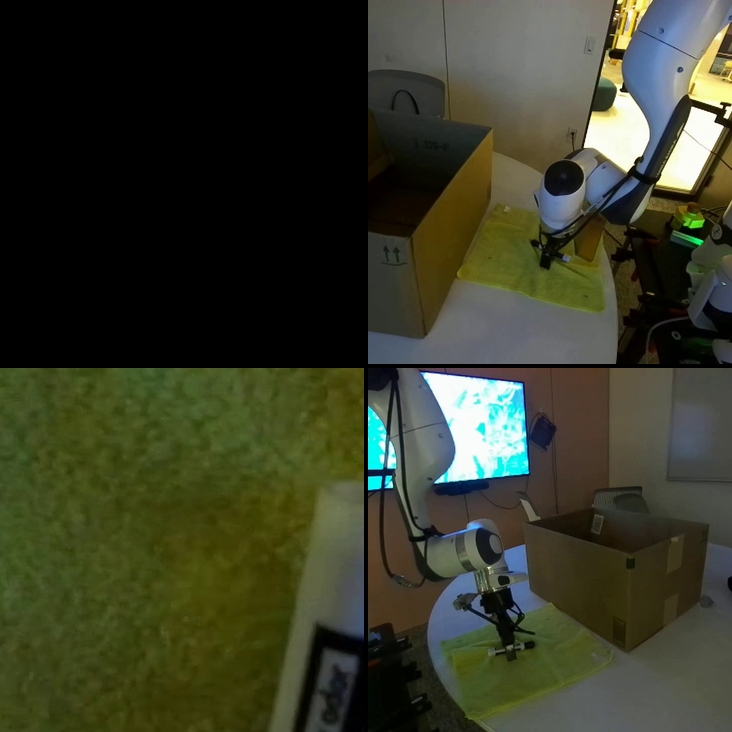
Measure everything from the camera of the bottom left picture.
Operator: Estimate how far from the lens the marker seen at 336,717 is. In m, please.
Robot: It's about 0.152 metres away.
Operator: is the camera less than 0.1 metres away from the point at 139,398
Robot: No
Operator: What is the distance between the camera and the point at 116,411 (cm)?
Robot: 15.6 centimetres from the camera.
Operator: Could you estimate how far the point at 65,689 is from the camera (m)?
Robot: Roughly 0.174 metres.
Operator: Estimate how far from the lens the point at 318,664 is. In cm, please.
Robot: I'd say 15.1 centimetres.
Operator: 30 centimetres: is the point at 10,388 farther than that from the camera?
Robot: No
